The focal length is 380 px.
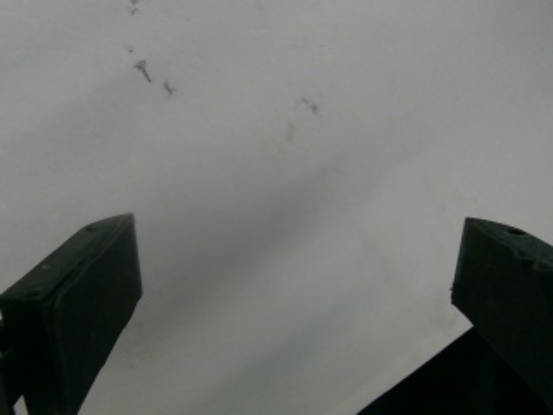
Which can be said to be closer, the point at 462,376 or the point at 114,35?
the point at 114,35

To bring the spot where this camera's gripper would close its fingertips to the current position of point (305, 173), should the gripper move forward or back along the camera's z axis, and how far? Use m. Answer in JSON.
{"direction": "forward", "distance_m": 0.030}

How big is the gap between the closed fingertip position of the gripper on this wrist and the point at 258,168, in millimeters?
35

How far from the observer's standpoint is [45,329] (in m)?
0.056

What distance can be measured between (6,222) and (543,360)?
0.489 feet

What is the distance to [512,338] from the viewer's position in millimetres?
77

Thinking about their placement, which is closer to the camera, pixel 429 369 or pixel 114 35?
pixel 114 35

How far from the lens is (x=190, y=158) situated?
13.2cm

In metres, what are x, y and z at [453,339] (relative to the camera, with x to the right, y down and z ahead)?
(0.080, 0.060, 0.172)

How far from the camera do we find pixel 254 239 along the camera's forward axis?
0.467ft

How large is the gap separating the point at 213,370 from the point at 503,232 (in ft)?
0.370

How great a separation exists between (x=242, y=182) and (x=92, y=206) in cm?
5.3

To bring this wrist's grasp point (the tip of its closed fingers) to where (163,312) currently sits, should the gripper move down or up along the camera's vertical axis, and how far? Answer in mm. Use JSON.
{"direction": "down", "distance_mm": 31}

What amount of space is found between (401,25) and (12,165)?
14.8cm

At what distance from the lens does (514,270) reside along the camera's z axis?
0.076 meters

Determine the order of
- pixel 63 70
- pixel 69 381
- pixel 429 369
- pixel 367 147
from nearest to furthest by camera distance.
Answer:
pixel 69 381
pixel 63 70
pixel 367 147
pixel 429 369

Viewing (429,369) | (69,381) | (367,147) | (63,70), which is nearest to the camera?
(69,381)

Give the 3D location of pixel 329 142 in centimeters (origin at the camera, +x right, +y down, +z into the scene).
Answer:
(2.0, -2.5, 14.5)

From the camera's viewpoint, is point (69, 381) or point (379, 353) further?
point (379, 353)

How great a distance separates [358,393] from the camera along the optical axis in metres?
0.163

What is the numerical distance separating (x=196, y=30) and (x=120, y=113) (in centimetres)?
3.9

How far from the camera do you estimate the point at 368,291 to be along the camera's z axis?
0.158 meters

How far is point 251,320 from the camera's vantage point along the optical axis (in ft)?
0.481

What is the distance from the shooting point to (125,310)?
8.6 centimetres

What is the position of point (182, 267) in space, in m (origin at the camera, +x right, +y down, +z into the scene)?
(-0.035, 0.022, 0.137)

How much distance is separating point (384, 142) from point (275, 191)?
0.157 feet

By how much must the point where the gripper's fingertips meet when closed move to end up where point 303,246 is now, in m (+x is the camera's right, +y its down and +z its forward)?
(0.006, 0.008, 0.034)
